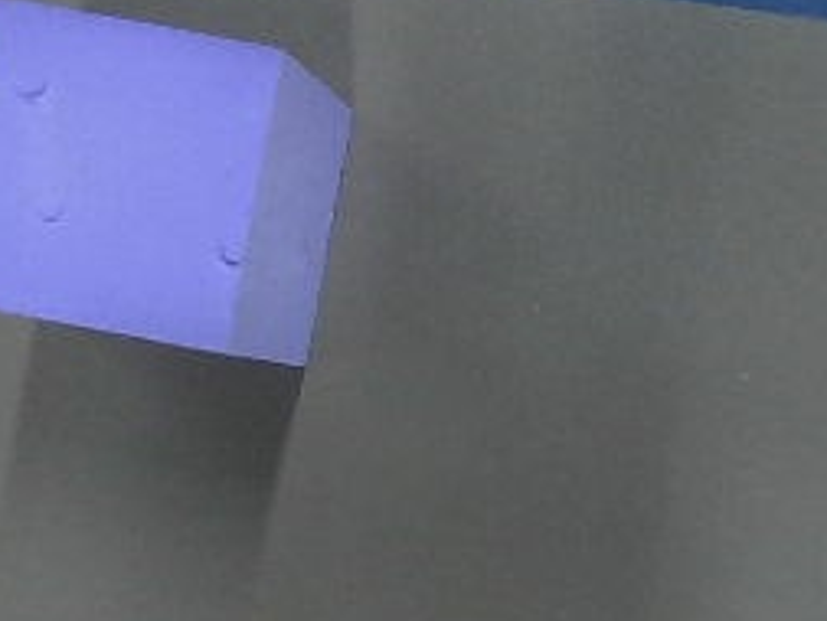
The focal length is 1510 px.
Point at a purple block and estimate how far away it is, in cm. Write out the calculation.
Location: (145, 171)
Edges: (114, 332), (172, 31)
Span in the image = sqrt((172 - 114)**2 + (332 - 31)**2) = 307 px
Real span ~ 5.9 cm
Depth = focal length * real span / span in the image = 1510 * 5.9 / 307 = 29.0 cm
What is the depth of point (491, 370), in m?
0.358
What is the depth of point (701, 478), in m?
0.353
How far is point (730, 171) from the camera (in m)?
0.358
